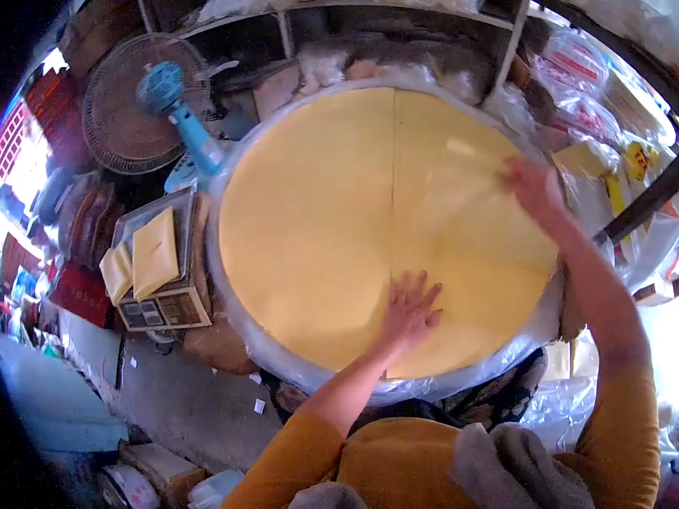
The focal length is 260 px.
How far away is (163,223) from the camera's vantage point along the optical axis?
20.17 inches

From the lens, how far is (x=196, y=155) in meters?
0.616

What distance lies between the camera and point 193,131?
1.891 ft

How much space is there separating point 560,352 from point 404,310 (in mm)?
555

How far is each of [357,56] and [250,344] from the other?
95.2cm

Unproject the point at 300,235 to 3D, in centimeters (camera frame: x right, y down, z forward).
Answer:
(-9.7, -4.6, 63.8)

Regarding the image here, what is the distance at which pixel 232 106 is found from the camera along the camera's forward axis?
0.674 metres

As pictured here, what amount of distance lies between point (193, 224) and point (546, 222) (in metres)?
0.672

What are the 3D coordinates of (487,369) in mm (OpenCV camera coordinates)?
(295, 243, 439)

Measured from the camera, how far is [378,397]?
1.476 ft

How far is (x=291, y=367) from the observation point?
473mm

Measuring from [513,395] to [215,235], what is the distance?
776mm

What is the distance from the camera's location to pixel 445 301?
1.613ft

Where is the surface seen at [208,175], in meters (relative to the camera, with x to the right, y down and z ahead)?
(-0.359, -0.206, 0.617)

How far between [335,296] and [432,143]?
1.588 feet

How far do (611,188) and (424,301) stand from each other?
63.2 cm

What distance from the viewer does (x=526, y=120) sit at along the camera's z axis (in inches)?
22.76

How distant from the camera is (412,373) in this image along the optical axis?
18.19 inches
